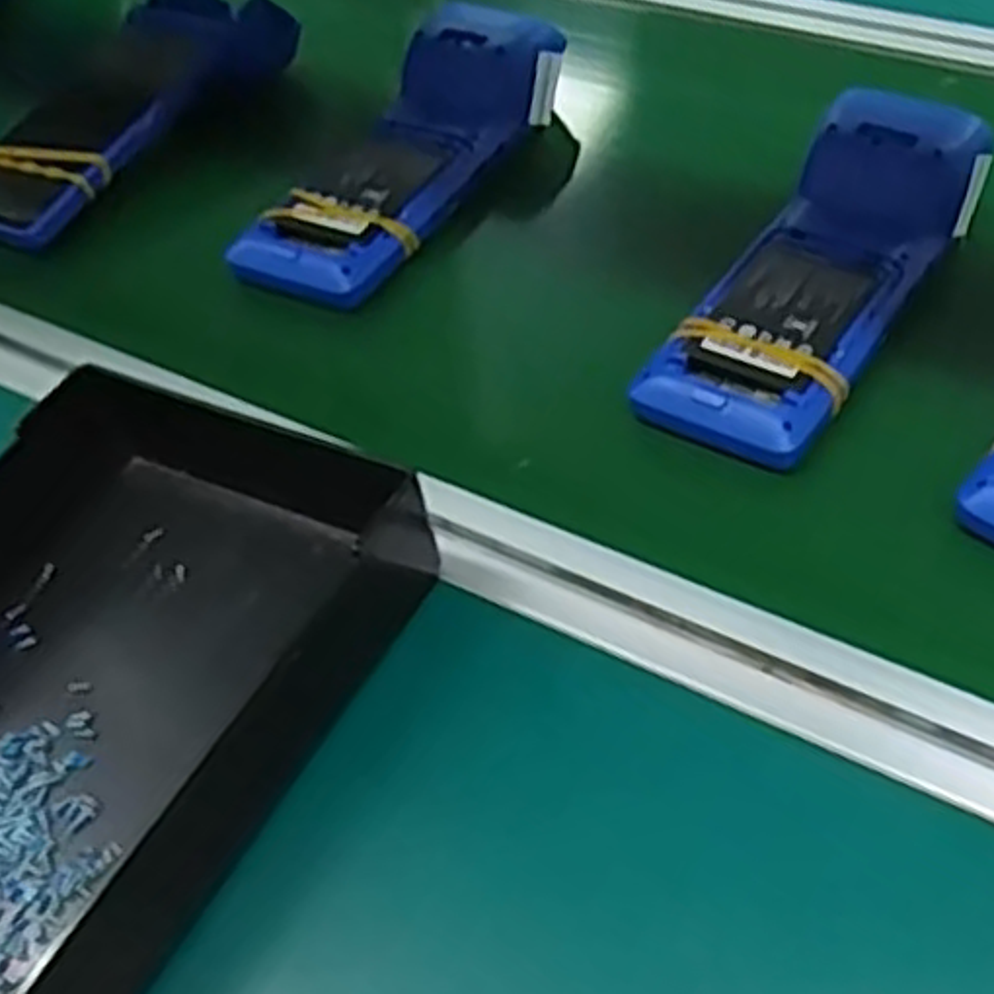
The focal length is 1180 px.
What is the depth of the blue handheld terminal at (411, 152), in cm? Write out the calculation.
Edge pixels: (532, 18), (294, 296)
Physical span: about 19.7 cm
Apparent span = sqrt((532 - 294)^2 + (296 - 18)^2) = 366 px
Distance = focal length * physical span / apparent span = 1180 * 19.7 / 366 = 63.5 cm
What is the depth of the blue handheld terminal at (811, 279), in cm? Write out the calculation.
Edge pixels: (945, 104), (700, 444)
Physical span: about 19.0 cm
Apparent span = sqrt((945 - 700)^2 + (444 - 104)^2) = 419 px
Distance = focal length * physical span / apparent span = 1180 * 19.0 / 419 = 53.5 cm
